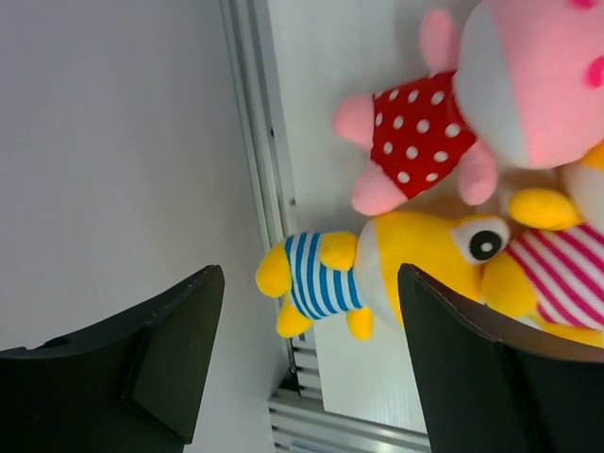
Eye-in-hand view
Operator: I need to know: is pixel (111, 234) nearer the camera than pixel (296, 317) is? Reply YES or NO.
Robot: YES
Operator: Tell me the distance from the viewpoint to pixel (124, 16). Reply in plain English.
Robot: The camera is 290 mm from pixel (124, 16).
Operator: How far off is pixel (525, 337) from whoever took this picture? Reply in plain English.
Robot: Roughly 76 mm from the viewpoint.
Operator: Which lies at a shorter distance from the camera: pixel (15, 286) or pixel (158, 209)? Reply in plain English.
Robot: Pixel (15, 286) is closest.
